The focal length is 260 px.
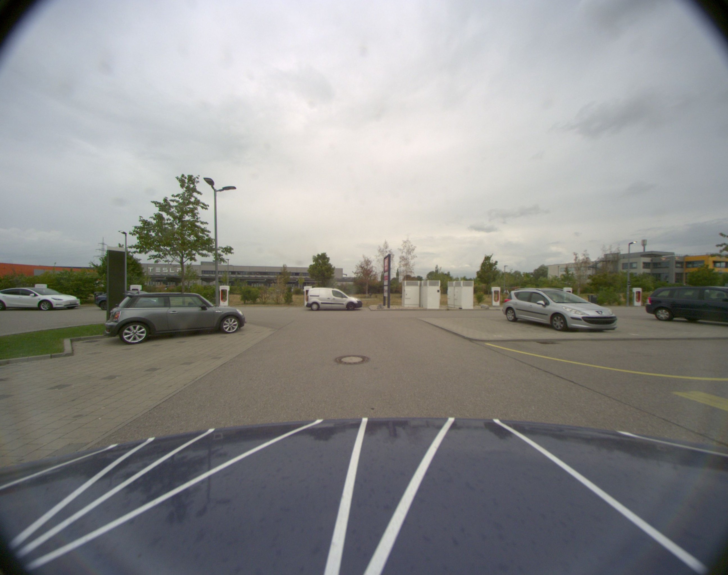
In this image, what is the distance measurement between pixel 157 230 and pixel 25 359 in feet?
19.3

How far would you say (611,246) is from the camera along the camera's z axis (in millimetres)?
46233

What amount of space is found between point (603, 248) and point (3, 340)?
69.1 meters

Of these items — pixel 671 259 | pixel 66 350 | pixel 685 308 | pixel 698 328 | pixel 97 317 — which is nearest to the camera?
pixel 66 350

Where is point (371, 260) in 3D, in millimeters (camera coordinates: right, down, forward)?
(860, -4605, 39141)

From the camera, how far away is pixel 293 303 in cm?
2440

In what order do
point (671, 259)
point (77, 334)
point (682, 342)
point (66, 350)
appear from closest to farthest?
point (66, 350)
point (682, 342)
point (77, 334)
point (671, 259)

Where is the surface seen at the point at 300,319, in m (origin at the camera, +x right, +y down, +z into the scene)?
(-3.49, 1.58, 13.66)

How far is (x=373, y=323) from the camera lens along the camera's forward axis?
11.8 meters

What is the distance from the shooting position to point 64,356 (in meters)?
6.02

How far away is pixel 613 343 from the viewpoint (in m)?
7.36

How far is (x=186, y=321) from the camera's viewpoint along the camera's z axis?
788 centimetres

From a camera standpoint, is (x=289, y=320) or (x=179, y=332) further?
(x=289, y=320)

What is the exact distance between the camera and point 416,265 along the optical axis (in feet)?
128

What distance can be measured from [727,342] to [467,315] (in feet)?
32.8

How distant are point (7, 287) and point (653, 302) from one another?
4627 cm

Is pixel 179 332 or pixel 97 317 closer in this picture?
pixel 179 332

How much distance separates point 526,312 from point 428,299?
32.1 feet

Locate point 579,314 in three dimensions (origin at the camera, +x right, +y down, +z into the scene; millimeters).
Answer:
(7166, 794, 8550)

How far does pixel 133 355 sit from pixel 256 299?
58.8 ft

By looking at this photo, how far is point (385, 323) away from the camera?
38.6 feet

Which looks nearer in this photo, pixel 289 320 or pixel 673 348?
pixel 673 348

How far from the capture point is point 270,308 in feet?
69.7
